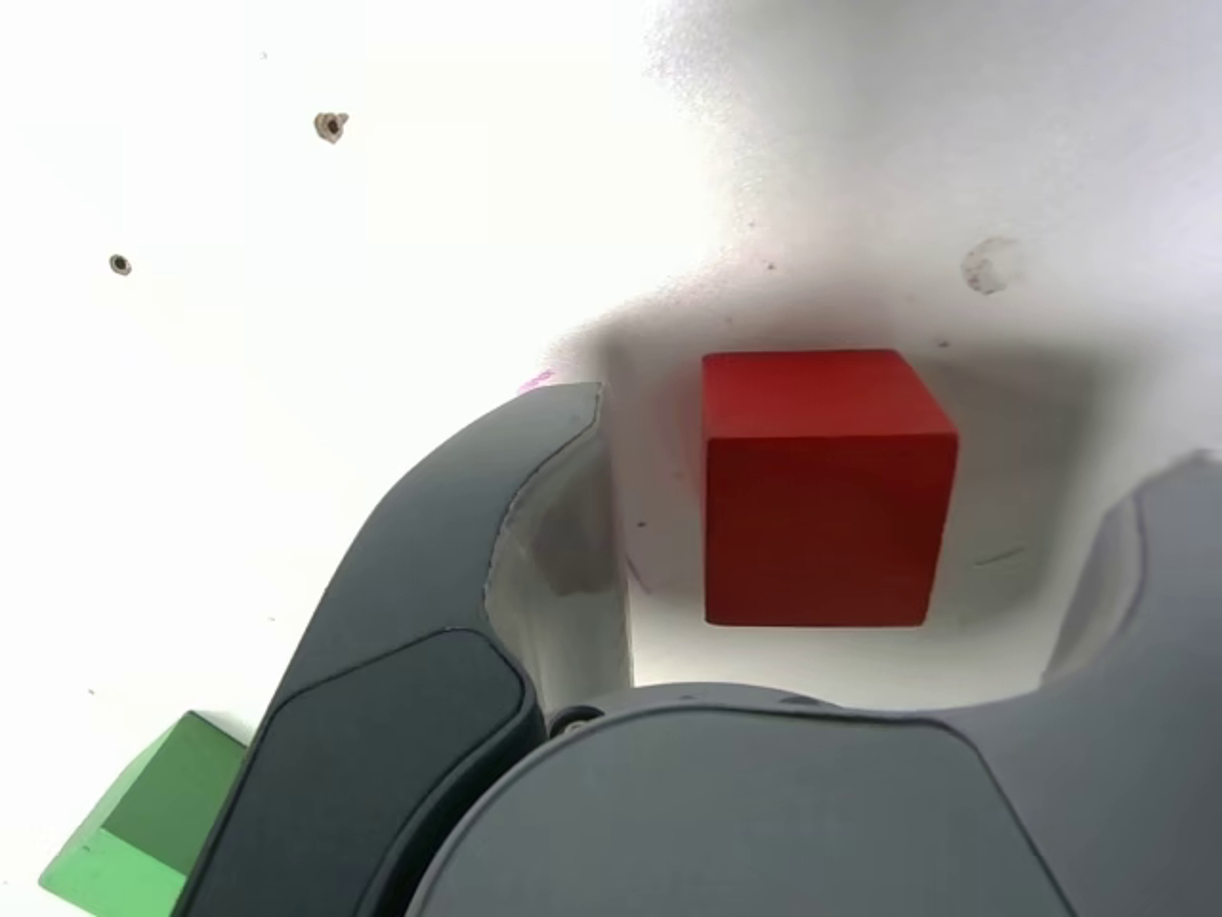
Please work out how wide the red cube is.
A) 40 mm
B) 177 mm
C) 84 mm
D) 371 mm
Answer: A) 40 mm
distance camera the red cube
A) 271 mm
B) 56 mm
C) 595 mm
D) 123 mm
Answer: D) 123 mm
